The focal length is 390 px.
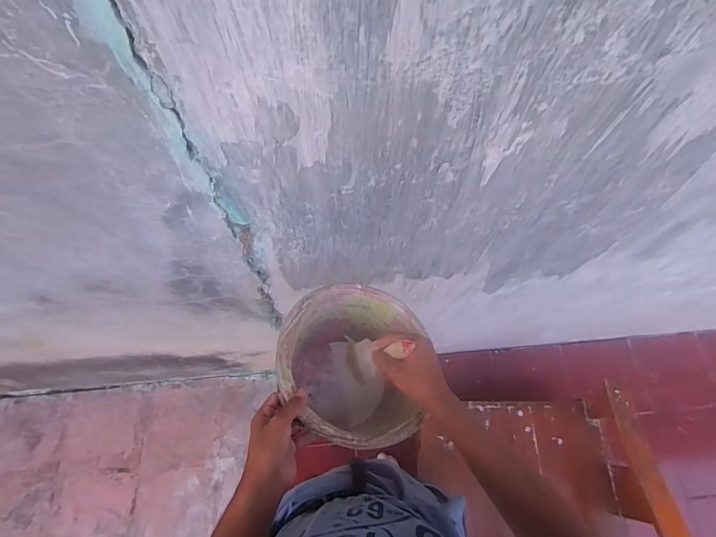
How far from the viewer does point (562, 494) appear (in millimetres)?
1226

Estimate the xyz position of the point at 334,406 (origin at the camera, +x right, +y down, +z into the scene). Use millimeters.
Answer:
(-43, 257, 733)

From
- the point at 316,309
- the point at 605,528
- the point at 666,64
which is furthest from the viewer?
the point at 605,528

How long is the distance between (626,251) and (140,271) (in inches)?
41.93

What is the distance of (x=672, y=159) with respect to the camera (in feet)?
2.016

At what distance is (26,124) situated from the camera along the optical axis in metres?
0.448

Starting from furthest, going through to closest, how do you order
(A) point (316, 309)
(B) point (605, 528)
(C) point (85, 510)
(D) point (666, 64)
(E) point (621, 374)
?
(E) point (621, 374)
(C) point (85, 510)
(B) point (605, 528)
(A) point (316, 309)
(D) point (666, 64)

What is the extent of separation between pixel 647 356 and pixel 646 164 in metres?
1.362

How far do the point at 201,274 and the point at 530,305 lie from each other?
3.071 feet

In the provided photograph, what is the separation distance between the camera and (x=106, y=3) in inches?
13.59

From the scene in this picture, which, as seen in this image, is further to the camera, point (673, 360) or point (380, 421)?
point (673, 360)

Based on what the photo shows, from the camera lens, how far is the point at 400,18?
0.380 meters

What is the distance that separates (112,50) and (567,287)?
110.5cm

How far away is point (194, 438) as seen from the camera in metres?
1.596

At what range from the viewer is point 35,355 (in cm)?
124.7

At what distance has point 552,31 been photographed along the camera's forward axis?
0.404m

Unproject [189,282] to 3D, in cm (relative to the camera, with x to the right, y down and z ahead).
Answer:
(-36.3, 3.0, 84.9)

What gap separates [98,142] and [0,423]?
176.2cm

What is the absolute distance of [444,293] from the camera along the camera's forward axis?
1.035 m

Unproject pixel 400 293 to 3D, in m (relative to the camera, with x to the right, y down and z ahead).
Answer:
(0.109, 0.064, 1.011)

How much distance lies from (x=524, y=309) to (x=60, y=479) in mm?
1835

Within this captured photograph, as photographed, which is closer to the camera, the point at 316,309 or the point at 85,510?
the point at 316,309

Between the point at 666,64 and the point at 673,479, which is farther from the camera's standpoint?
the point at 673,479
